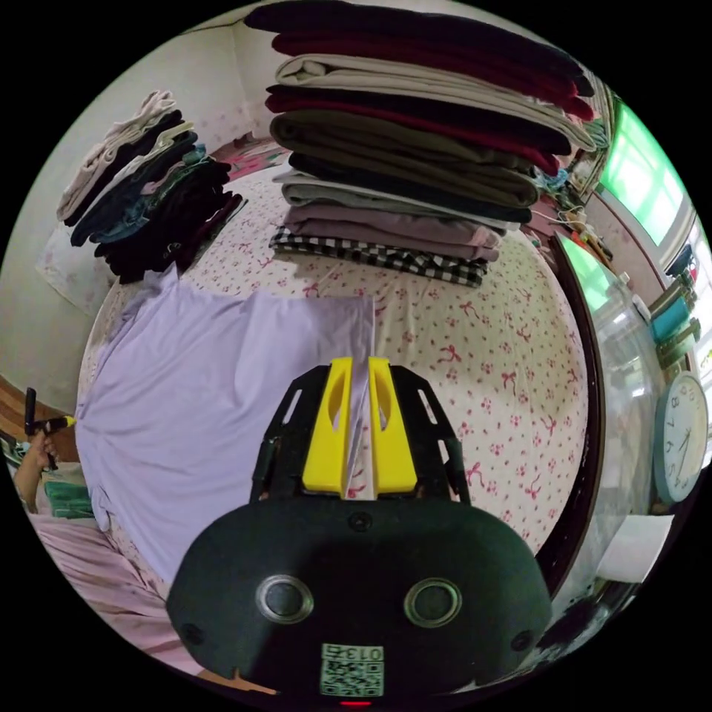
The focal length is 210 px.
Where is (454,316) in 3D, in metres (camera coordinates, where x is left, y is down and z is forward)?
(-0.161, -0.075, 0.322)

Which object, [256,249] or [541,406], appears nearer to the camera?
[541,406]

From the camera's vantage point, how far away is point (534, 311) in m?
0.323

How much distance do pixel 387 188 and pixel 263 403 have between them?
358 millimetres

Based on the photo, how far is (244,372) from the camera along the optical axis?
0.296m

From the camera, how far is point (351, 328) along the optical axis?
1.044ft

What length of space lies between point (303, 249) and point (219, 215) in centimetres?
35.9

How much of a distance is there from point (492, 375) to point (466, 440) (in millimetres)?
109

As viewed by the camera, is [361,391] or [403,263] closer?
[361,391]

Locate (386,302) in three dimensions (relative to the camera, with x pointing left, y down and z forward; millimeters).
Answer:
(-48, -96, 335)

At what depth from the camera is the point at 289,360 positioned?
301 millimetres

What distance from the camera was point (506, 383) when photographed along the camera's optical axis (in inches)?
10.82

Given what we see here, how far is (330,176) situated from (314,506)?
35.3 cm

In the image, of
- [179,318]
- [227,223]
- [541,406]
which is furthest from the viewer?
[227,223]

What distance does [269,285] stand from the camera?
361 mm

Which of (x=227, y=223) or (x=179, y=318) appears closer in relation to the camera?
(x=179, y=318)

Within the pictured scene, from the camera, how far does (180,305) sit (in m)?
0.362

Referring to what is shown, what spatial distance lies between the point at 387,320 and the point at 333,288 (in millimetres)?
112

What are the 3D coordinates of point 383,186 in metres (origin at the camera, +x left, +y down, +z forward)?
(-0.036, -0.249, 0.236)

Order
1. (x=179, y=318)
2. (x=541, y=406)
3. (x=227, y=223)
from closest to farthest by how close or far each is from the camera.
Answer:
(x=541, y=406), (x=179, y=318), (x=227, y=223)

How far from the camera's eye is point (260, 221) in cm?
45.6

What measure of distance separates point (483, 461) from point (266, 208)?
2.530 ft

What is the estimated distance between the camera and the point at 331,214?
299 mm
